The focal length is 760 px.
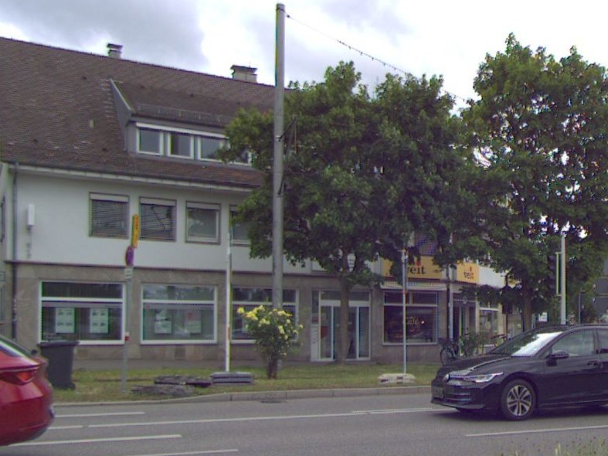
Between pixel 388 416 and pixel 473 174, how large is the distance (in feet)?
66.3

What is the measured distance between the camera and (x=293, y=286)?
103 ft

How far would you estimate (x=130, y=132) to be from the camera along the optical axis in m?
29.7

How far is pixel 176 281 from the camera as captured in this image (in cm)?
3006

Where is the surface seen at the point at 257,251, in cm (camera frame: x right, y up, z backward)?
(-149, -79, -2662)

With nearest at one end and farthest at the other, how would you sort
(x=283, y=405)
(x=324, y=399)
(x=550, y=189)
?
1. (x=283, y=405)
2. (x=324, y=399)
3. (x=550, y=189)

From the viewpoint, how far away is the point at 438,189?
25616mm

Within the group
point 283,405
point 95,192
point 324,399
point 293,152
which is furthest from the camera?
point 95,192

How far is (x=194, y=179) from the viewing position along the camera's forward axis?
96.4ft

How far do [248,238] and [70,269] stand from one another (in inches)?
279

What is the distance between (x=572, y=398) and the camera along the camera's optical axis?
11.3 metres

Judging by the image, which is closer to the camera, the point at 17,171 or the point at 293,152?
the point at 293,152

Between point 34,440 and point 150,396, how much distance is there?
6933mm

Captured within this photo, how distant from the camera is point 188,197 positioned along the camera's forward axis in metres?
30.0

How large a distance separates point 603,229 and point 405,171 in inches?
312

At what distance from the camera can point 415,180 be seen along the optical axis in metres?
24.2

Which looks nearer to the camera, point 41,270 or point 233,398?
point 233,398

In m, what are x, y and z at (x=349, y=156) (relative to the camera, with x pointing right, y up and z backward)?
(1.71, 2.46, -28.19)

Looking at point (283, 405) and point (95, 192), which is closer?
point (283, 405)

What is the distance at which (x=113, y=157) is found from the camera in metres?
28.7

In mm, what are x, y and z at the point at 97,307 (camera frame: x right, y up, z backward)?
(-7190, -2817, -28765)

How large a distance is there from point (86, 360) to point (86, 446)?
1.60m

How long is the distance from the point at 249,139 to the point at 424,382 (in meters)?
11.8
